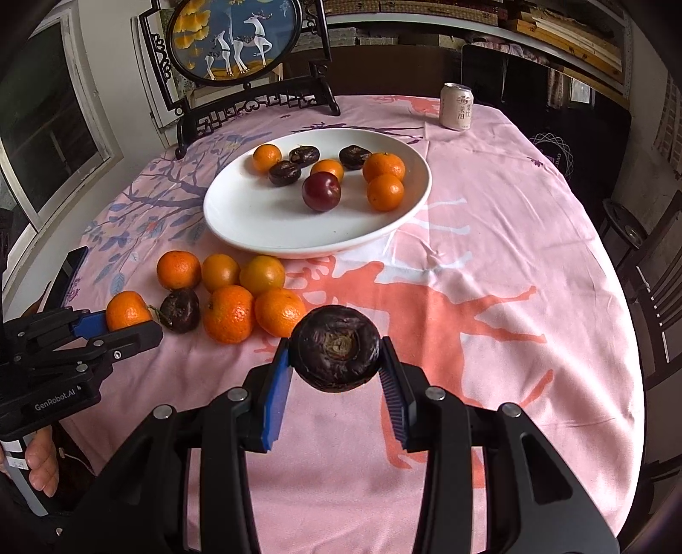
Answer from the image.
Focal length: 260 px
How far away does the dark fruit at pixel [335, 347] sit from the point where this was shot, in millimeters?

107 millimeters

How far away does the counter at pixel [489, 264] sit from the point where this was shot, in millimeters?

206 millimeters

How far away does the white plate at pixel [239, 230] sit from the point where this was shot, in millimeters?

253 millimeters

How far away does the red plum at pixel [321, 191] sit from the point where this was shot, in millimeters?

240 millimeters

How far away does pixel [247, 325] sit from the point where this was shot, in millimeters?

175 millimeters

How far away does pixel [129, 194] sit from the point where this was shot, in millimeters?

413 millimeters

